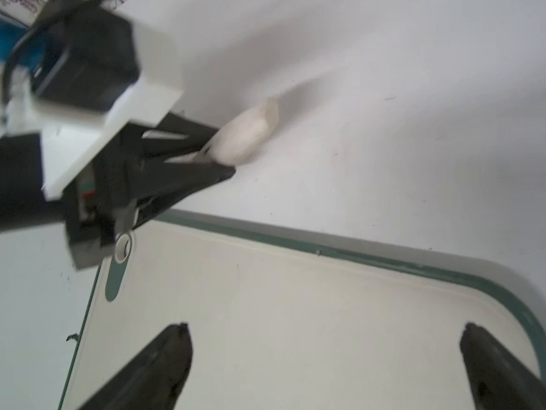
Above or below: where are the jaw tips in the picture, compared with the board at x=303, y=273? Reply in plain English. The jaw tips appear below the board at x=303, y=273 in the picture.
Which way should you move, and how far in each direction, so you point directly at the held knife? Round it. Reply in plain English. The move is 0.05 m left and 0.01 m up.
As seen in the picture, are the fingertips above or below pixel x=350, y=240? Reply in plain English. In the picture, the fingertips are below pixel x=350, y=240.
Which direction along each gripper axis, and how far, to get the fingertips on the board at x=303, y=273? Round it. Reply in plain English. The TCP reaches the board at x=303, y=273 after a tool-frame translation of 0.01 m left, 0.07 m down and 0.10 m forward.
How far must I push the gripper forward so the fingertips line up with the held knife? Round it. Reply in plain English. Close to 0.15 m.
